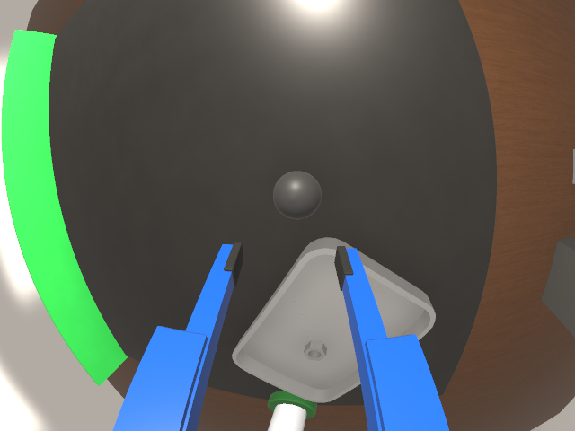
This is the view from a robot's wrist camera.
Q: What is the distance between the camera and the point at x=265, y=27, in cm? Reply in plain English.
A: The range from the camera to the point at x=265, y=27 is 18.3 centimeters.
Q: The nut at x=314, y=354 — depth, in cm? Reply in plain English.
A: In this image, the depth of the nut at x=314, y=354 is roughly 27.0 centimeters.
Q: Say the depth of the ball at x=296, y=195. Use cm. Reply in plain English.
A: Along the camera's viewing axis, the ball at x=296, y=195 is 18.3 centimeters out.
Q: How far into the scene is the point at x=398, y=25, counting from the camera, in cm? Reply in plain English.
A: By my estimate, the point at x=398, y=25 is 15.4 centimeters from the camera.
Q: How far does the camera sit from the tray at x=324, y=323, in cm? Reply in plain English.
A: Measured from the camera, the tray at x=324, y=323 is 25.9 centimeters away.
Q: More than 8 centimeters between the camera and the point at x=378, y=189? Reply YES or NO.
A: YES.
